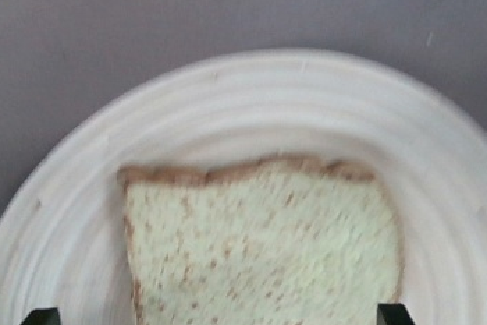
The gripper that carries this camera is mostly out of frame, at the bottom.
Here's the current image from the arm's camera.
In which direction and by how much should the end effector translate sideways to align with the plate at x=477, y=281?
A: 13 centimeters right
B: 13 centimeters left
A
how far forward along the tool axis is the plate relative to the finger tips
A: 6 centimeters
B: 50 centimeters
C: 25 centimeters
D: 13 centimeters
D
